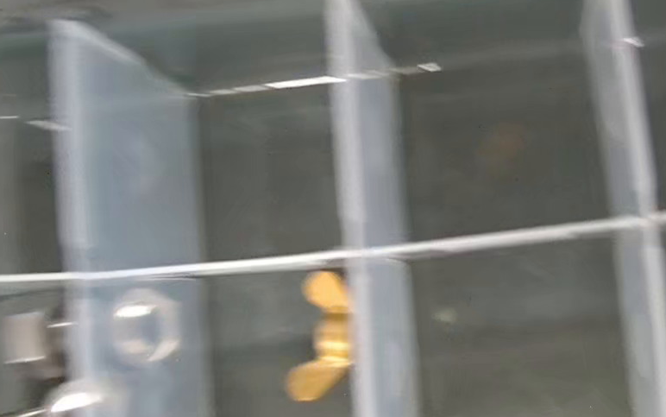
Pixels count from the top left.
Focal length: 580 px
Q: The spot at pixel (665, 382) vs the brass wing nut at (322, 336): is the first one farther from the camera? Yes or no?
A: no
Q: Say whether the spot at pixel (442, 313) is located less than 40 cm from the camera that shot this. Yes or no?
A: yes
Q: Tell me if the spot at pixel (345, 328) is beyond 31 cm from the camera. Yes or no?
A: no
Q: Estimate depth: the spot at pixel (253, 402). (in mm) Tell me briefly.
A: From where the picture was taken, the spot at pixel (253, 402) is about 210 mm away.
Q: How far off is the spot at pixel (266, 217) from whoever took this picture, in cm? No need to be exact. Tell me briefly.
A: The spot at pixel (266, 217) appears at a camera distance of 22 cm.
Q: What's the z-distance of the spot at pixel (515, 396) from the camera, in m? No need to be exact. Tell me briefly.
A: From the lens, the spot at pixel (515, 396) is about 0.18 m away.
